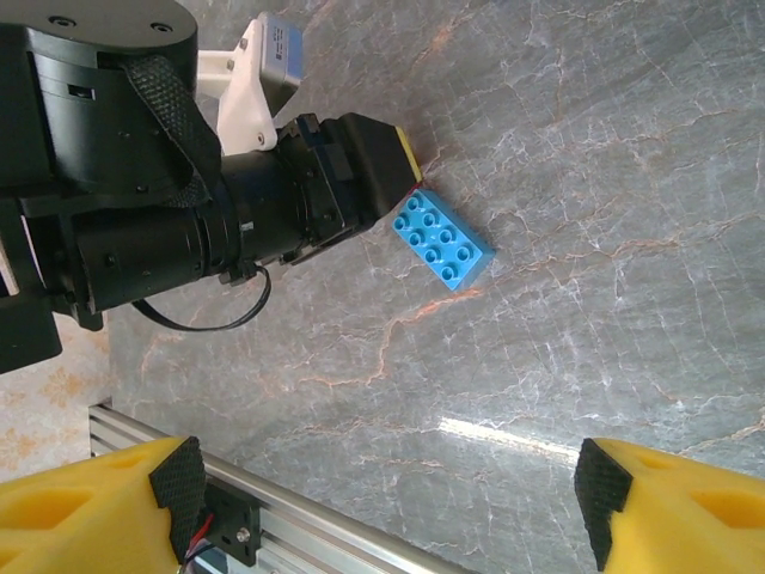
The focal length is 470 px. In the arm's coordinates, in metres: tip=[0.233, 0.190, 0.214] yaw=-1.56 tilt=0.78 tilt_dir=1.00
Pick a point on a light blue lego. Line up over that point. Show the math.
Light blue lego: pixel (450, 248)
Spot straight below the gripper: (626, 332)
Gap right in the picture ≈ -0.097 m
Gap up in the picture ≈ 0.045 m
Picture right, in the arm's axes = (cos(yaw), sin(yaw)) = (cos(-1.56), sin(-1.56)) = (0.011, -1.000)
Picture up, in the arm's axes = (-sin(yaw), cos(yaw)) = (1.000, 0.011)
Move = gap right × picture right + gap up × picture up = -0.097 × (0.011, -1.000) + 0.045 × (1.000, 0.011) = (0.044, 0.097) m
New position = tip + move = (0.233, 0.190) + (0.044, 0.097) = (0.277, 0.287) m
Distance to move = √(0.044² + 0.097²) = 0.107 m
Lined up before moving (within 0.02 m)? 0.107 ≥ 0.02, so no
